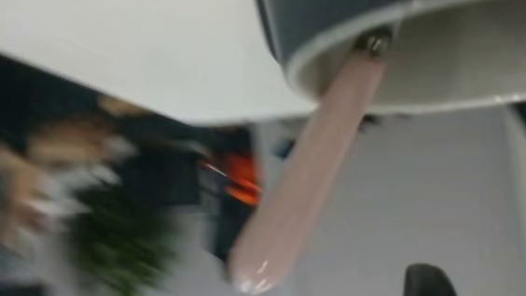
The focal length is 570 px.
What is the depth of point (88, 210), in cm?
236.1
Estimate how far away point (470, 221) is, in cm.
112.8
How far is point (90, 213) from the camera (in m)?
2.363
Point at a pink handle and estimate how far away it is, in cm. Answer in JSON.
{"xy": [272, 240], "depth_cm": 12.5}
